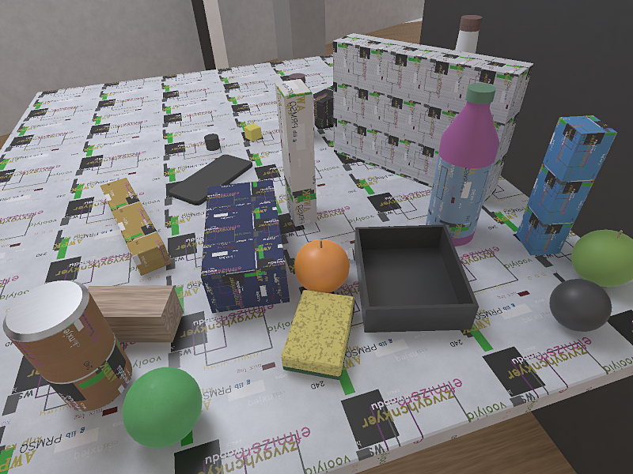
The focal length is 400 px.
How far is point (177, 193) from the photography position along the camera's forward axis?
670mm

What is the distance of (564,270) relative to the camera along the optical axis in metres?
0.516

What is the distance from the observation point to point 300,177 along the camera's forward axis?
1.814 feet

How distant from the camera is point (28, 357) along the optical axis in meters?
0.335

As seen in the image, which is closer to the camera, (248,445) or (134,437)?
(134,437)

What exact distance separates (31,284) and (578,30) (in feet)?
3.416

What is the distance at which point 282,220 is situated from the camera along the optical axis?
2.030 ft

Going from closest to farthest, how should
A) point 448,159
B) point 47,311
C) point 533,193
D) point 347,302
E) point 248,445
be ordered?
point 47,311
point 248,445
point 347,302
point 448,159
point 533,193

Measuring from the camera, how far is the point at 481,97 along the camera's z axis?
444 millimetres

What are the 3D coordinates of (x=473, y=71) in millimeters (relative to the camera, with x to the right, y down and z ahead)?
(208, -219, 532)

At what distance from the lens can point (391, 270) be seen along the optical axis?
52.3cm

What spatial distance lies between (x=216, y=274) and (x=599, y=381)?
0.416 meters

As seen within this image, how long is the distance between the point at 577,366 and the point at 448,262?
174 mm

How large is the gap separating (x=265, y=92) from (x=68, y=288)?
809 mm

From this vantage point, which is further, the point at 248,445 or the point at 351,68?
the point at 351,68

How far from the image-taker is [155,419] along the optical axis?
32.7cm

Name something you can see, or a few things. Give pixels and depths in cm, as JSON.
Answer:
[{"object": "box", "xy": [135, 227], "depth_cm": 55.9}, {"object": "block", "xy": [139, 312], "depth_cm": 42.8}, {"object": "bottle", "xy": [464, 166], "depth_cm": 48.0}]

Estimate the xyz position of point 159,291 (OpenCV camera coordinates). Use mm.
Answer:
(-176, 61, 451)
